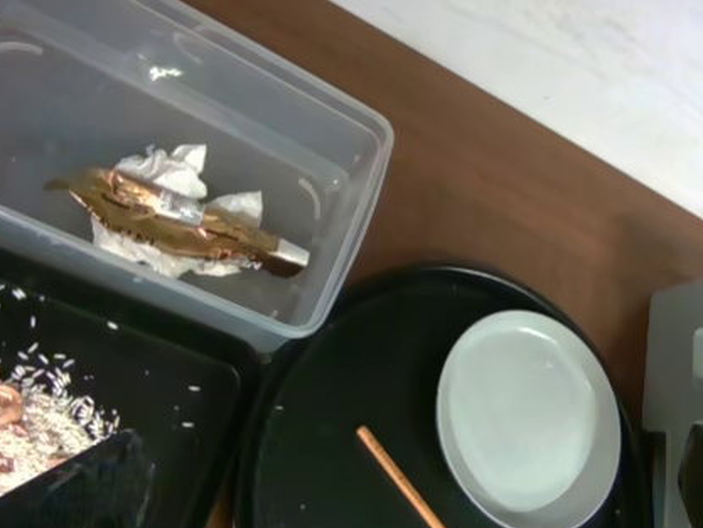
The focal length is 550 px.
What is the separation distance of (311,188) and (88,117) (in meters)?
0.177

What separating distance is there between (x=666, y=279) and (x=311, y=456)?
18.12 inches

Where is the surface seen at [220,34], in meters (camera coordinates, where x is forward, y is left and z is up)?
(0.400, 0.091, 0.162)

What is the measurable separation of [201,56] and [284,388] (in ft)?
0.840

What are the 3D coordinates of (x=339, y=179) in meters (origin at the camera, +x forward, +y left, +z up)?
(0.486, 0.009, 0.074)

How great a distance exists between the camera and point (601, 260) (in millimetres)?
579

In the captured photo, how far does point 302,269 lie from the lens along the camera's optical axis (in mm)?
418

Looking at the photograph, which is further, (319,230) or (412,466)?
(319,230)

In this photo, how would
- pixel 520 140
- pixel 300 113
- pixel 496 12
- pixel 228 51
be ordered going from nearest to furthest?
pixel 228 51 < pixel 300 113 < pixel 496 12 < pixel 520 140

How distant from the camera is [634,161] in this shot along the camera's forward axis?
62.3 cm

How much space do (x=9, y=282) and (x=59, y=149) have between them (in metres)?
0.107

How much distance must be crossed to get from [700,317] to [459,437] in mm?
280

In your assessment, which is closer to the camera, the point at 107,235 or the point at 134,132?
the point at 107,235

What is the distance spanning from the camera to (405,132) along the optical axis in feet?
1.817

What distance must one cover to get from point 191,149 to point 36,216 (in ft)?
0.376

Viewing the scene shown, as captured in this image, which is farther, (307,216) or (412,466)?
(307,216)

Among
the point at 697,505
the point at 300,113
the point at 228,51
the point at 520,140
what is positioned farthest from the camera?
the point at 520,140

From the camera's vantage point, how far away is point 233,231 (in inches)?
15.77

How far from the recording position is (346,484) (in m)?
0.413

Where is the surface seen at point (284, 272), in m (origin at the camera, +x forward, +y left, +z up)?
(0.423, 0.049, -0.006)

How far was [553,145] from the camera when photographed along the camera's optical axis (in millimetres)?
617

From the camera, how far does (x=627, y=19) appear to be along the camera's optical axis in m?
0.486

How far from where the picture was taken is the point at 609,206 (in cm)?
61.2
